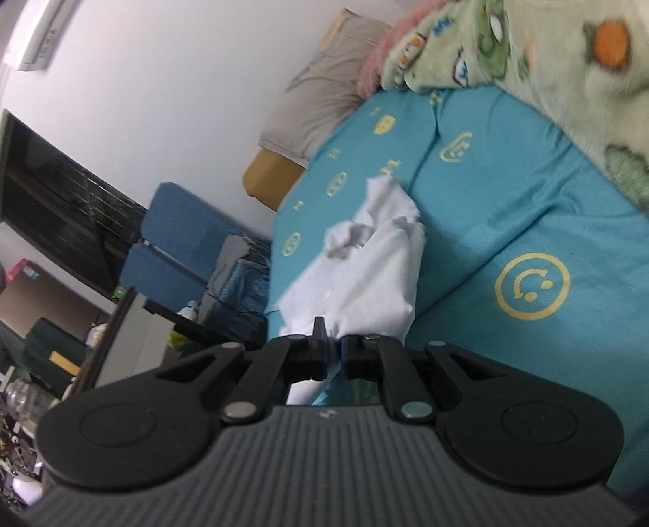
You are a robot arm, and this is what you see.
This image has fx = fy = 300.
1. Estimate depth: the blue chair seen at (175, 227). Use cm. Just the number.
141.9
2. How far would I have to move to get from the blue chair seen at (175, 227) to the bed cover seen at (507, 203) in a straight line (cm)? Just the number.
150.3
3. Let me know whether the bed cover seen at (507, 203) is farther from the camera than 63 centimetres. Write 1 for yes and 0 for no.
0
